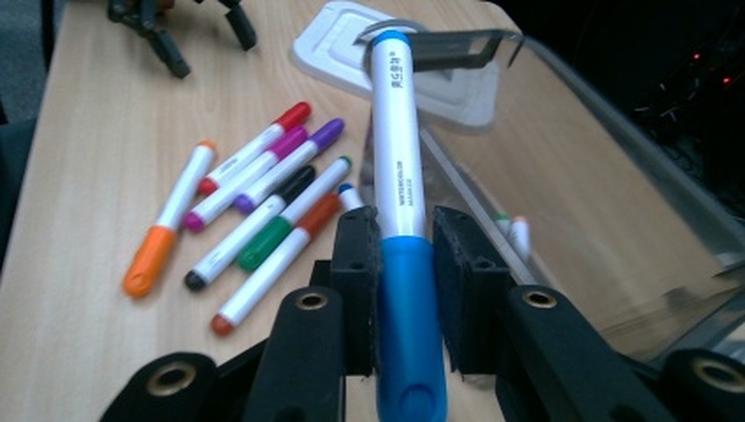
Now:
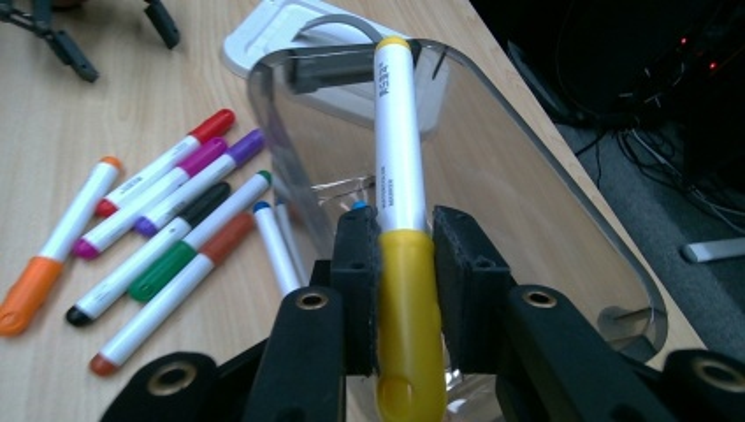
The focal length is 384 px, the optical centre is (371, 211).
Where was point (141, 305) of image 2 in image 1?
[248, 272]
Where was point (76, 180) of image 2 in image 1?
[175, 162]
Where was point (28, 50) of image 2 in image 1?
[124, 50]
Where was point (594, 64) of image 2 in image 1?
[610, 79]
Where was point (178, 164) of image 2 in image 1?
[267, 148]
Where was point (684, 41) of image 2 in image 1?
[697, 56]
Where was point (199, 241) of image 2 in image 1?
[294, 217]
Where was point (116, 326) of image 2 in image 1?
[228, 290]
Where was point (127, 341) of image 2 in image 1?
[240, 304]
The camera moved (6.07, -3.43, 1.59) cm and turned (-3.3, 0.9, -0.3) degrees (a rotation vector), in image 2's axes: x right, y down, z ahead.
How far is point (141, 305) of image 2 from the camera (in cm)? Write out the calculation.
Match in image 1: (248, 272)
Lens distortion: small
Corrected for the turn = (248, 272) rotated by (3.3, -0.9, 0.3) degrees = (242, 249)
Parallax in x = 242 - 141 = 101 px
Pixels from centre = 242 - 371 = -129 px
Depth = (focal length · move right - pixels from centre · move ahead) / parallax = (384 · 6.07 - (-129) · 1.59) / 101 = (2330.88 - (-205.11)) / 101 = 2535.99 / 101 = 25.1 cm
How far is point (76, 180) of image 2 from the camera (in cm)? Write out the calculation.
Match in image 1: (175, 162)
Lens distortion: small
Corrected for the turn = (175, 162) rotated by (3.3, -0.9, 0.3) degrees = (166, 138)
Parallax in x = 166 - 76 = 90 px
Pixels from centre = 166 - 371 = -205 px
Depth = (focal length · move right - pixels from centre · move ahead) / parallax = (384 · 6.07 - (-205) · 1.59) / 90 = (2330.88 - (-325.95)) / 90 = 2656.83 / 90 = 29.5 cm
